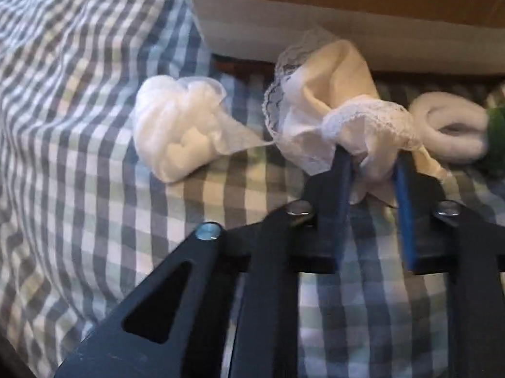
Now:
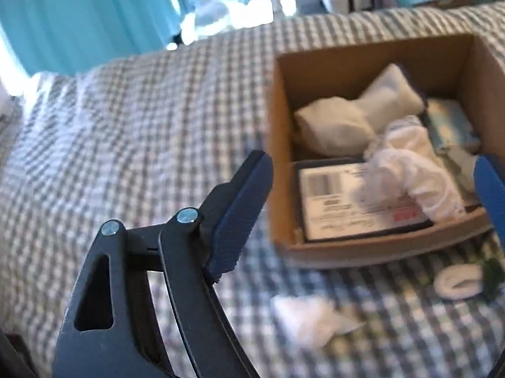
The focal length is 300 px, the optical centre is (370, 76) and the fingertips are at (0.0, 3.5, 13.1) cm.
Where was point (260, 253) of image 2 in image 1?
[171, 40]
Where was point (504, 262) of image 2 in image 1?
out of view
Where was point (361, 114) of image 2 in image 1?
out of view
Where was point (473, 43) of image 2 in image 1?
out of view
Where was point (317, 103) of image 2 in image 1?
out of view
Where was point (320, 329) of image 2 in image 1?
[182, 135]
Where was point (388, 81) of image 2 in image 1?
out of view
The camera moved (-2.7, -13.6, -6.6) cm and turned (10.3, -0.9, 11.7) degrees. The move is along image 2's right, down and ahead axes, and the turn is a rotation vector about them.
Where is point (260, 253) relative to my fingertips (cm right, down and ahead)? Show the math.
In image 1: (171, 40)
Lens distortion: too large to triangulate
Estimated depth: about 23.8 cm
Right of the camera: about -10.6 cm
Down from the camera: about 17.1 cm
From the fingertips = (right, down, depth) - fingertips = (-10.6, 17.1, 23.8) - (0.0, 3.5, 13.1) = (-10.6, 13.6, 10.7) cm
Between the fingers? no
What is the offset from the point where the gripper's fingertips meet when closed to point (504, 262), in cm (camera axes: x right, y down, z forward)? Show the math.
In image 1: out of view, so can't triangulate
Estimated depth: about 21.4 cm
Right of the camera: about 12.2 cm
Down from the camera: about 17.0 cm
From the fingertips = (right, down, depth) - fingertips = (12.2, 17.0, 21.4) - (0.0, 3.5, 13.1) = (12.2, 13.5, 8.3) cm
Between the fingers? no
